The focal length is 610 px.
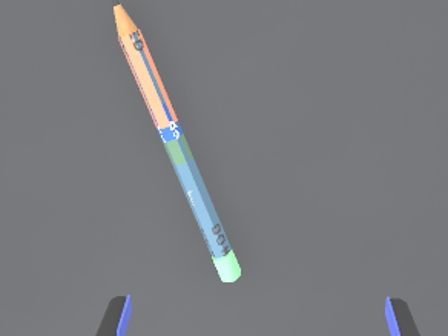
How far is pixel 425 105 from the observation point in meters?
0.26

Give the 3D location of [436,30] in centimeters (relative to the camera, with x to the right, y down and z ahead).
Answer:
(8.8, -5.7, 24.4)

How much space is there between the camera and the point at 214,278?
29.8 centimetres

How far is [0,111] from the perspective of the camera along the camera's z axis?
0.27 m

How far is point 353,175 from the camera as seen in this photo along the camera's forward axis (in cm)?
27.3

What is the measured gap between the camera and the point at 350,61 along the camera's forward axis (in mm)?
251

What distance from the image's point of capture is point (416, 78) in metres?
0.25

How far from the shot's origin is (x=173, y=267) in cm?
29.7

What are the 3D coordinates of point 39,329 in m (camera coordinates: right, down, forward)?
(-0.091, 0.079, 0.315)

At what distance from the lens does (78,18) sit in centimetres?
25.0

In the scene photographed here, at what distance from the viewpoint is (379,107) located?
259mm
